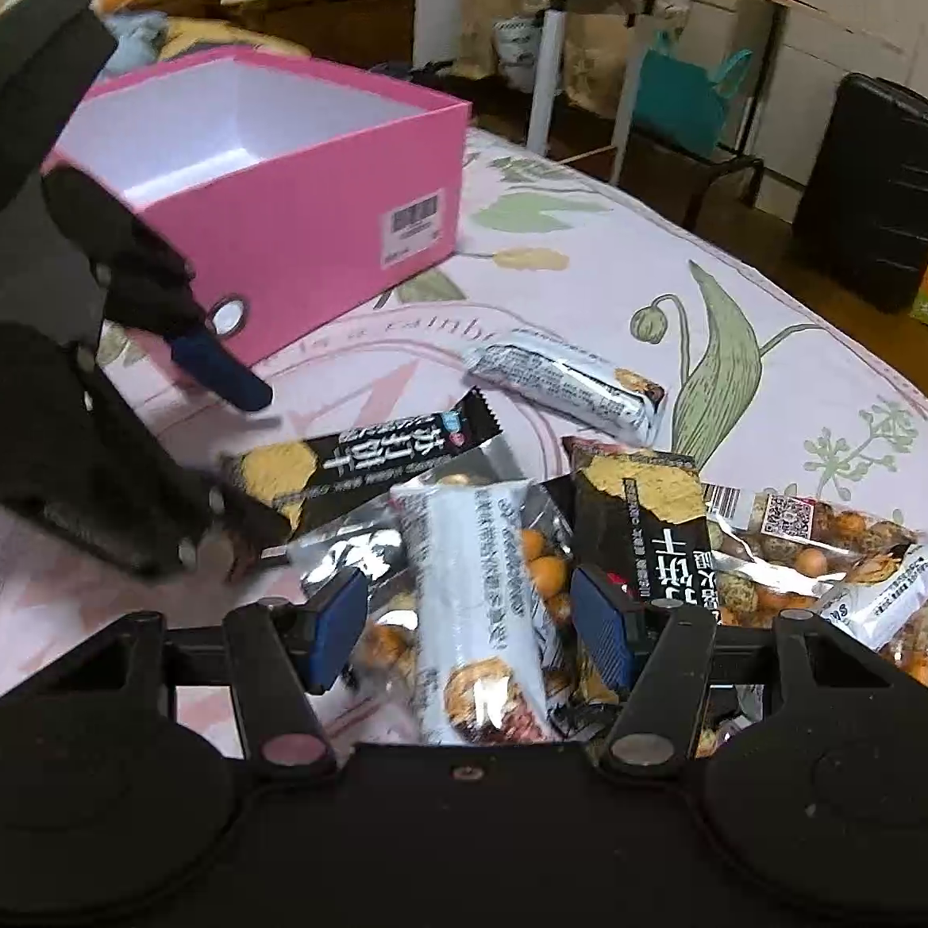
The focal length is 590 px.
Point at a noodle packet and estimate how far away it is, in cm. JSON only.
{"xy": [564, 378], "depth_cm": 27.7}
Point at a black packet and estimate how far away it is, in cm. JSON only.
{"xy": [313, 482], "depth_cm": 23.7}
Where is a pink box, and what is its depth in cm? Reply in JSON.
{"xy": [305, 184], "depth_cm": 25.7}
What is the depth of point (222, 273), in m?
0.25
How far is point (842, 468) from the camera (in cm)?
27.3
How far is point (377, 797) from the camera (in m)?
0.05
